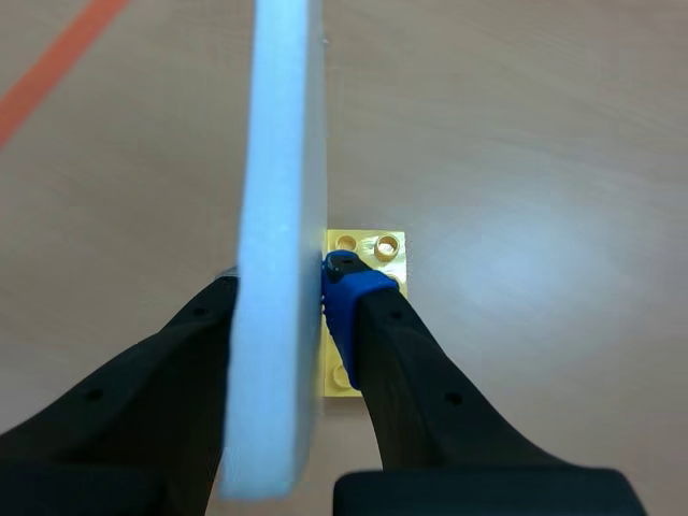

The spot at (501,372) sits 0.175 m from the camera.
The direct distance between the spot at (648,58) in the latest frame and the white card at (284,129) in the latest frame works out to 0.237 m.
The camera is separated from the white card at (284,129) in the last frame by 0.093 m.
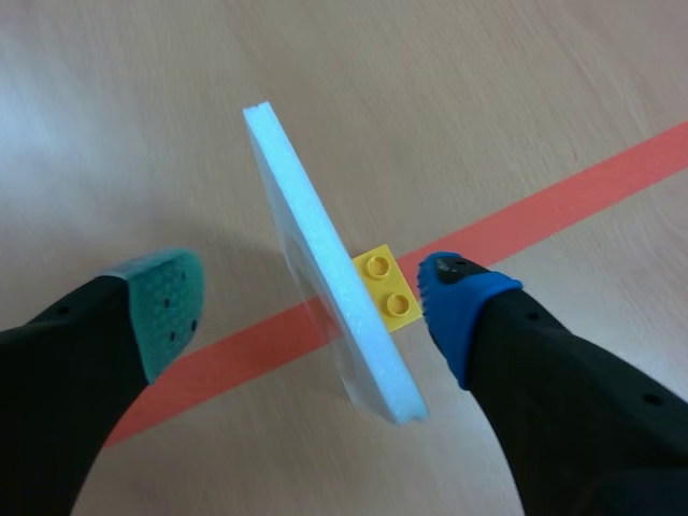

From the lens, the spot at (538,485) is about 0.083 m away.
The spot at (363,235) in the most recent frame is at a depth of 0.185 m.
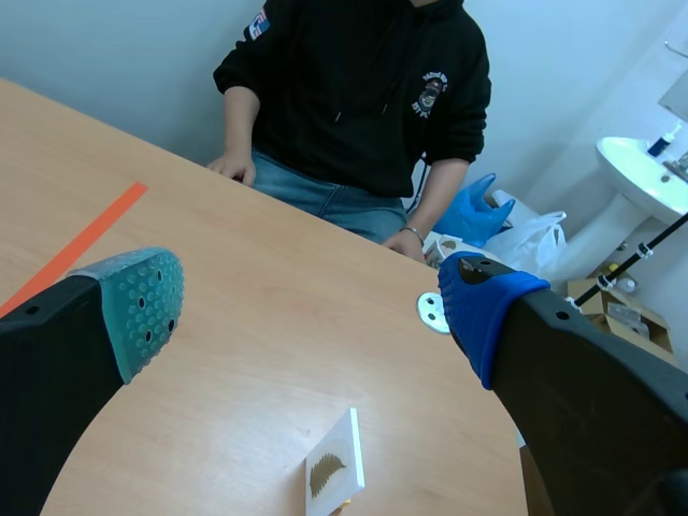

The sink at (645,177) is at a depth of 1.711 m.
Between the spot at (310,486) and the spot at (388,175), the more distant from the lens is the spot at (388,175).
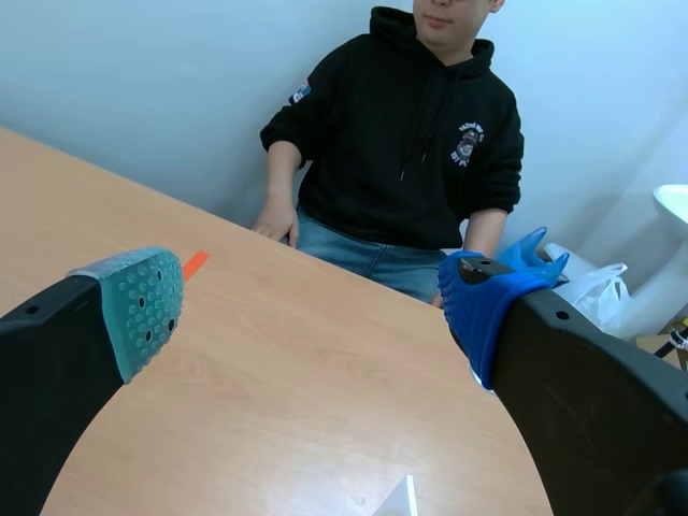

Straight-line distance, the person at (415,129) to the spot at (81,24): 0.727 m.
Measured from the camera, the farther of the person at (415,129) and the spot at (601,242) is the spot at (601,242).
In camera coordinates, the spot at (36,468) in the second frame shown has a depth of 0.073 m.
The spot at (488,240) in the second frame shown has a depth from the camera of 0.184 m.
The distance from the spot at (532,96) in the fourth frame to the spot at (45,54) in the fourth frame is 1.418 m.
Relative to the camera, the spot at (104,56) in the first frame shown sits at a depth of 0.231 m.
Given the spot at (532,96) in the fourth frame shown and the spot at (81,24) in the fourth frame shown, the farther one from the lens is the spot at (532,96) in the fourth frame shown.
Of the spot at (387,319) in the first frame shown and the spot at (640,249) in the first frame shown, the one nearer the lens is the spot at (387,319) in the first frame shown.
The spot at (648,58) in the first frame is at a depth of 0.227 m.
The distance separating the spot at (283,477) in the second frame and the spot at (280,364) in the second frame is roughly 0.043 m.
